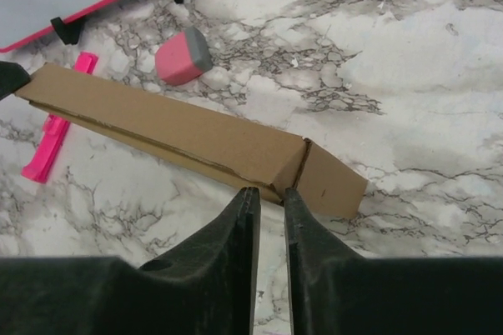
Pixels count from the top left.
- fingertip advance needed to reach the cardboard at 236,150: 2.6 centimetres.
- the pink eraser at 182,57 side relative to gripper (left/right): Left.
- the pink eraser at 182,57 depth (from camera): 34.2 centimetres.
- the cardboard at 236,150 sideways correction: Left by 1.7 centimetres.
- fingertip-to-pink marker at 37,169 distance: 36.4 centimetres.
